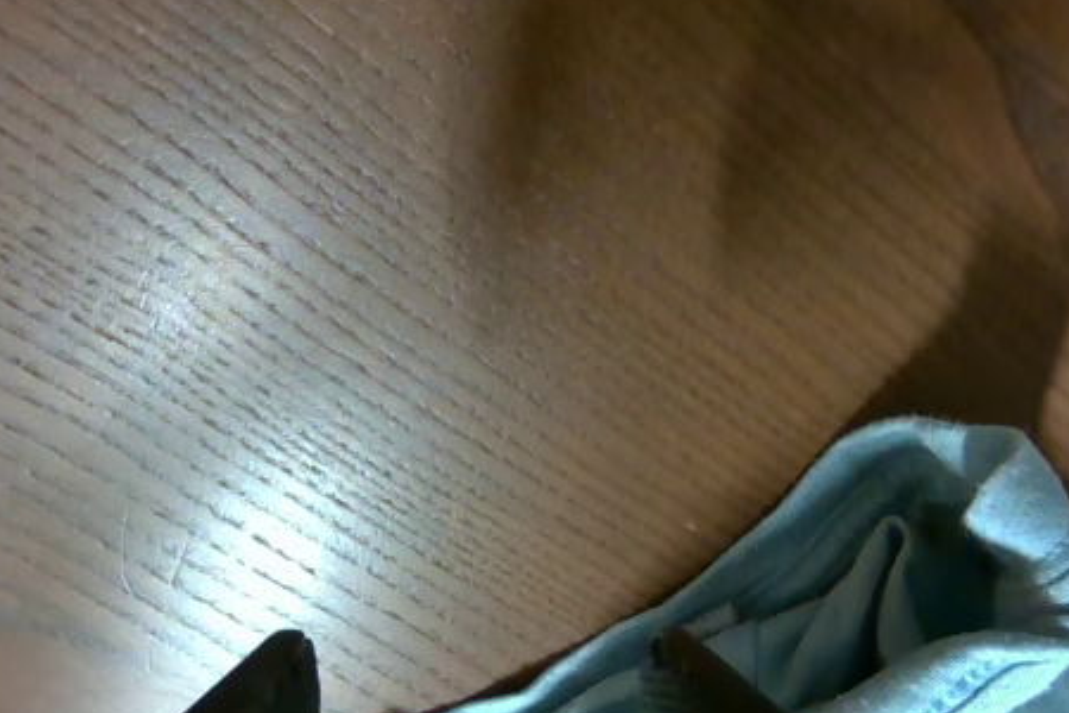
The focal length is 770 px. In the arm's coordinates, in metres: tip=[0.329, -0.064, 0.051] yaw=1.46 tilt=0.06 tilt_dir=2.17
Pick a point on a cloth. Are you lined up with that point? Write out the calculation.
Cloth: at (918, 607)
Going straight down, the gripper lands at: (462, 440)
Error right in the picture: about 0.090 m
Error up in the picture: about -0.029 m
Picture right, in the arm's axes = (cos(yaw), sin(yaw)) = (cos(1.46), sin(1.46)) = (0.111, 0.994)
Picture up, in the arm's axes = (-sin(yaw), cos(yaw)) = (-0.994, 0.111)
Move = error right * picture right + error up * picture up = 0.090 * (0.111, 0.994) + (-0.029) * (-0.994, 0.111) = (0.039, 0.086) m
New position = tip + move = (0.329, -0.064) + (0.039, 0.086) = (0.368, 0.022) m
Length of the move = sqrt(0.039^2 + 0.086^2) = 0.094 m
Lined up (within 0.02 m)? 0.094 >= 0.02, so no
